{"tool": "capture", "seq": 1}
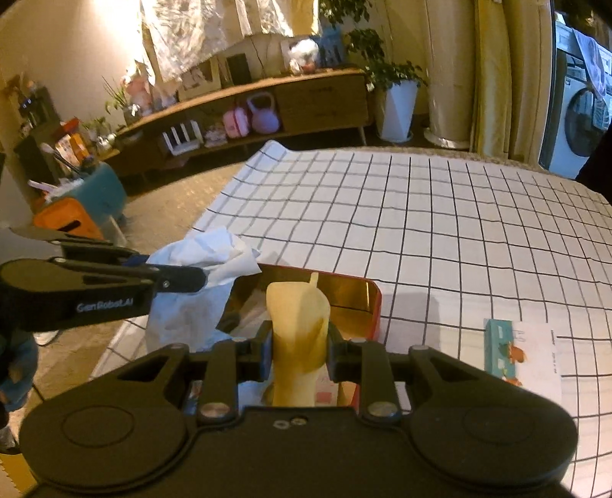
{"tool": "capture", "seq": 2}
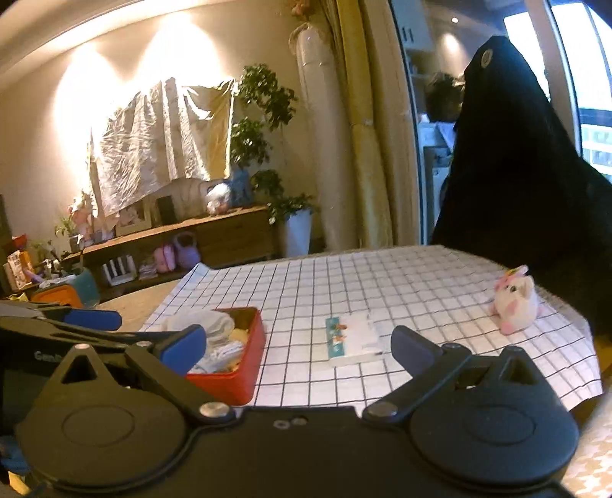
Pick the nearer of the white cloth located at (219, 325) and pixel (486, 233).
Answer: white cloth located at (219, 325)
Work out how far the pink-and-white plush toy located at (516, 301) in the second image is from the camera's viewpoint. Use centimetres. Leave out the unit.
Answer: 34.6
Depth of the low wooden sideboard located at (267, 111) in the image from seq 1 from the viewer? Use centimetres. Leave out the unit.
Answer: 134.5
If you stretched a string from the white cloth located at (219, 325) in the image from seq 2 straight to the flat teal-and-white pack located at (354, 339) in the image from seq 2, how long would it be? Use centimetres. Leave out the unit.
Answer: 21.0
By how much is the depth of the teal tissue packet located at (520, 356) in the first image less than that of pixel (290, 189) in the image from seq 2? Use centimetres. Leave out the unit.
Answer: 173.6
